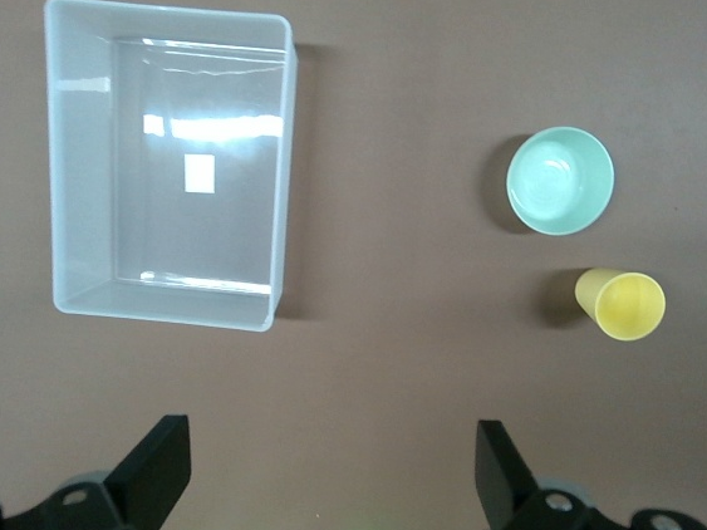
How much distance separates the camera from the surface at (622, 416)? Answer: 63.7 centimeters
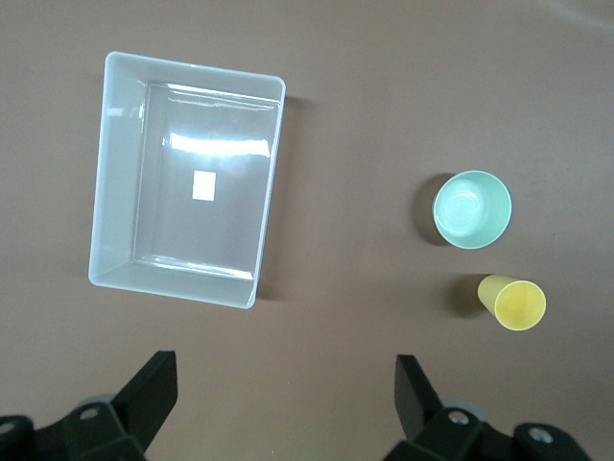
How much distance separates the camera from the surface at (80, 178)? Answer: 60.9 centimeters
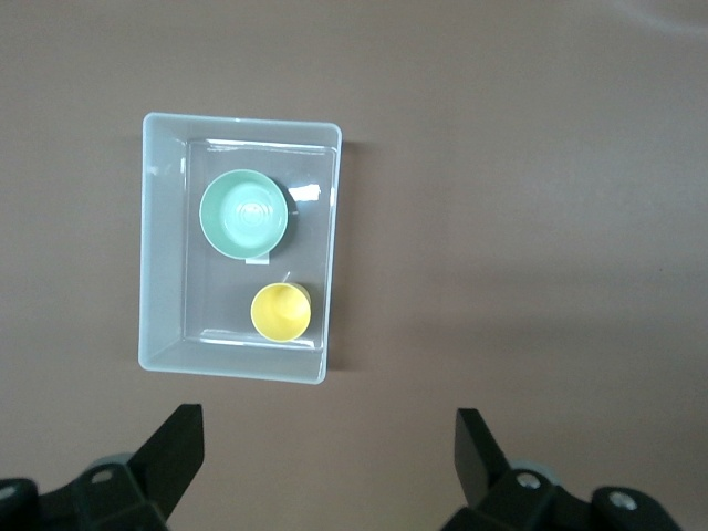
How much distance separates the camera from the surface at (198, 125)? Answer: 54.1 centimeters
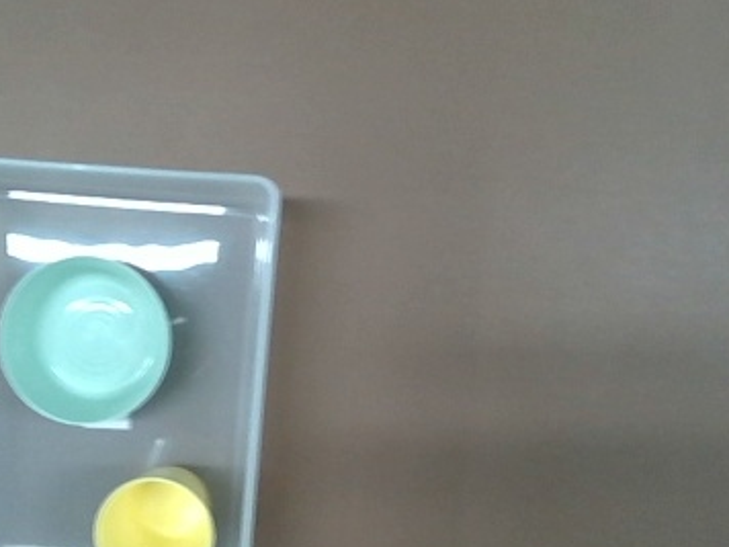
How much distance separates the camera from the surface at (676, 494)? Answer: 62.1 centimeters
